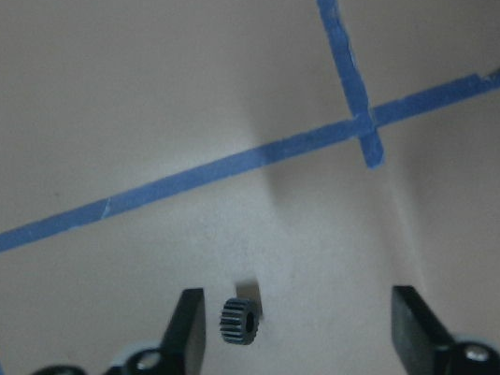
Prompt: Is the small black toothed gear at a distance of less than 10 centimetres from the tips of the gripper fingers? Write 1 for yes and 0 for no.
Response: 1

